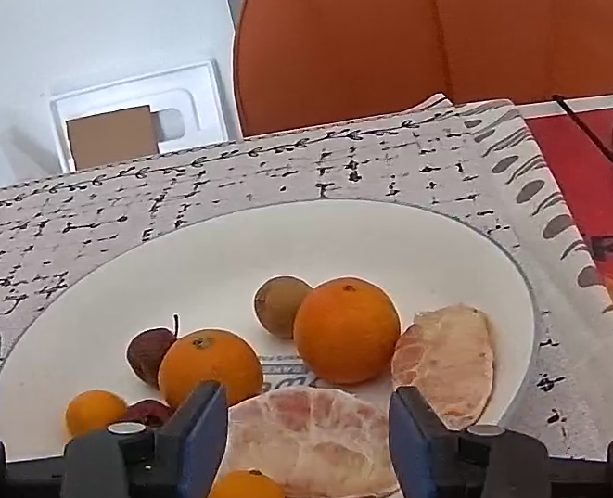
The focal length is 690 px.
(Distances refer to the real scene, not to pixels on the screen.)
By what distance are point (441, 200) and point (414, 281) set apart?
0.108 meters

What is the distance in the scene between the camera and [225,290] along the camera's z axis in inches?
12.56

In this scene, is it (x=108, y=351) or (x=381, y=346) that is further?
(x=108, y=351)

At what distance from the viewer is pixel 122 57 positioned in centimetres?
170.3

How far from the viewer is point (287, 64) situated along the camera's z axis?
700 millimetres

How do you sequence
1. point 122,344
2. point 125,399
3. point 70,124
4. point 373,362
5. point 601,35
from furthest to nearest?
point 70,124 → point 601,35 → point 122,344 → point 125,399 → point 373,362

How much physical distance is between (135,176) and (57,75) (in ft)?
4.535

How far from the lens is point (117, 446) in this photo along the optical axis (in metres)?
0.089

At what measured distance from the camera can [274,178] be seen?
0.444 meters

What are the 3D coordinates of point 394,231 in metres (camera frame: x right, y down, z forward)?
(0.039, -0.008, 0.304)

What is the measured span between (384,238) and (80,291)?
0.139 meters

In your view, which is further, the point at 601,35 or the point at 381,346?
the point at 601,35

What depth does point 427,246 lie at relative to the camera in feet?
0.952

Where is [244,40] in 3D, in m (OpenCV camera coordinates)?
(-0.064, -0.216, 0.695)

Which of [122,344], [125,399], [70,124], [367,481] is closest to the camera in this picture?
[367,481]

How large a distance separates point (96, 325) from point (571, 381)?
0.651 feet

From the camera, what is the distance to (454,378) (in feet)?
0.708

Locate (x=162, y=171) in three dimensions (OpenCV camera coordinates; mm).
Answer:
(-109, -59, 515)

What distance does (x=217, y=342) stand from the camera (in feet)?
0.813

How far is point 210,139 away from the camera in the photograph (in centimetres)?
176.6

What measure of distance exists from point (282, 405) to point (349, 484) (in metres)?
0.038

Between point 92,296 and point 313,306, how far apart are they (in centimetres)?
11.1

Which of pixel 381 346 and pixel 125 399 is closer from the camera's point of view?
pixel 381 346
